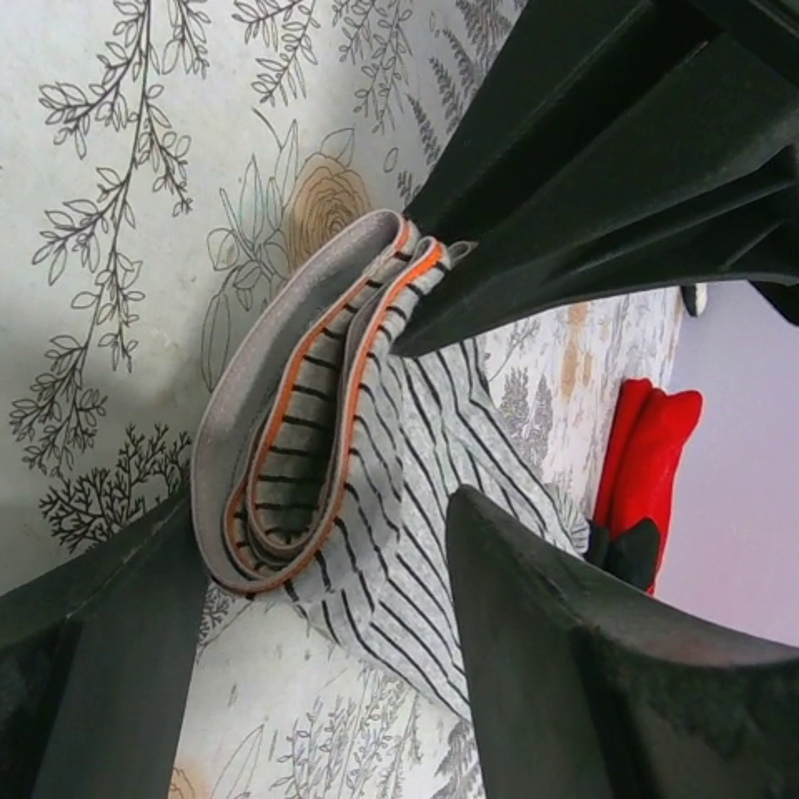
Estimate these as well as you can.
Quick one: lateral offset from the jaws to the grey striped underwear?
0.004m right

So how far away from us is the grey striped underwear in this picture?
0.127m

